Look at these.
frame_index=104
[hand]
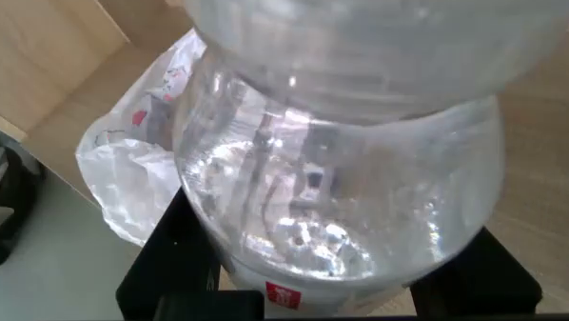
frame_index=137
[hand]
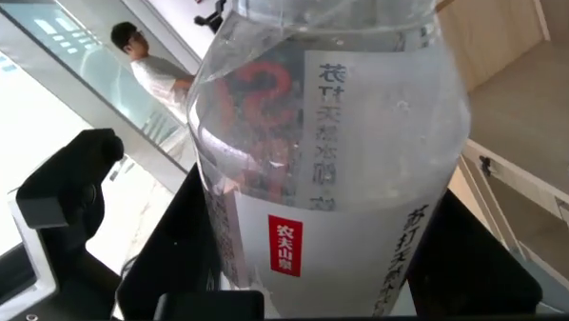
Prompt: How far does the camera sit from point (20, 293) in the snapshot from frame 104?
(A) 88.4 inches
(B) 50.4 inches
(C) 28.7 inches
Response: (B)

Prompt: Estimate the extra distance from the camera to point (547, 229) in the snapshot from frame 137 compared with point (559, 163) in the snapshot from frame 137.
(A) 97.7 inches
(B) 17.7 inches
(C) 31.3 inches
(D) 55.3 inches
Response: (B)

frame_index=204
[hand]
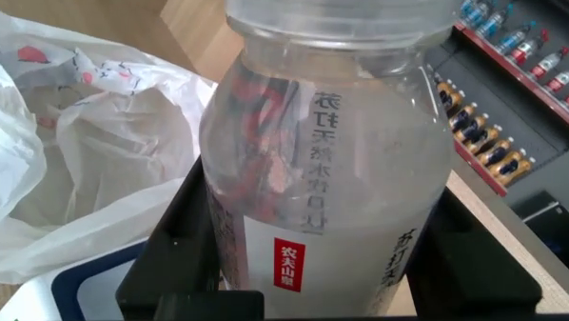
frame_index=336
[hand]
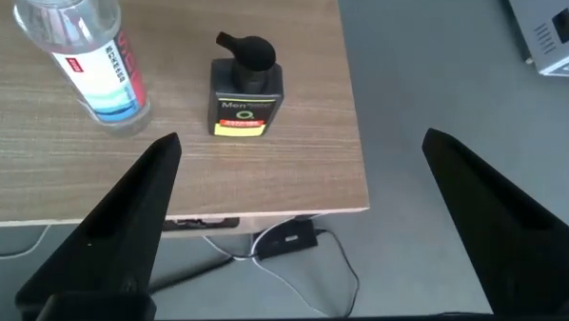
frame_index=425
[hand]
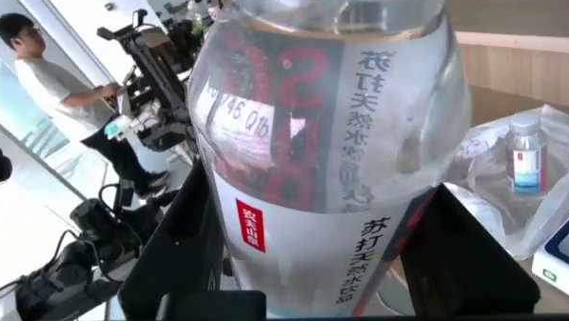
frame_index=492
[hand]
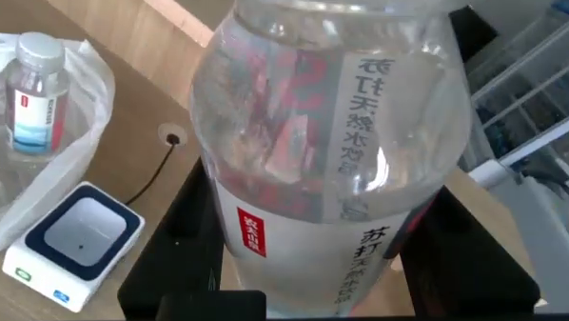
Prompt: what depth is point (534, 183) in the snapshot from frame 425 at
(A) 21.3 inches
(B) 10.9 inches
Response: (A)

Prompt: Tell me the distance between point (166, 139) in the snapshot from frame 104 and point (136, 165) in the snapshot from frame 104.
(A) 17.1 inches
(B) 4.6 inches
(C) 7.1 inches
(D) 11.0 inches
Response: (B)

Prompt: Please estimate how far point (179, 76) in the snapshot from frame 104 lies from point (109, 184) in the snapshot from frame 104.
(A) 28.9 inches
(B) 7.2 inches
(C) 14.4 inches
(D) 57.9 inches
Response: (B)

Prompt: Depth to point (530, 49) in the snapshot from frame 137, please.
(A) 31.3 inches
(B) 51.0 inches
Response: (A)

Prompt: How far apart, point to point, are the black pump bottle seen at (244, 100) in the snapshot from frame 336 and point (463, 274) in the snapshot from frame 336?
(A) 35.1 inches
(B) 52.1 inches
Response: (B)

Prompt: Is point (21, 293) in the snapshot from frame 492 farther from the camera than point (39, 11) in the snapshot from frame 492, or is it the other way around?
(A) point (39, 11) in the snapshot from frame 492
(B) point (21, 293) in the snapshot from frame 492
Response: (A)

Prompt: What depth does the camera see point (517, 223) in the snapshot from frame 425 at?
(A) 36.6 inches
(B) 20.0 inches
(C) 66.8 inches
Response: (B)

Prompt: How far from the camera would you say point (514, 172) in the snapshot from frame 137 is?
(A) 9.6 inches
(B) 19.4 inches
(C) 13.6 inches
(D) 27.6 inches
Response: (D)

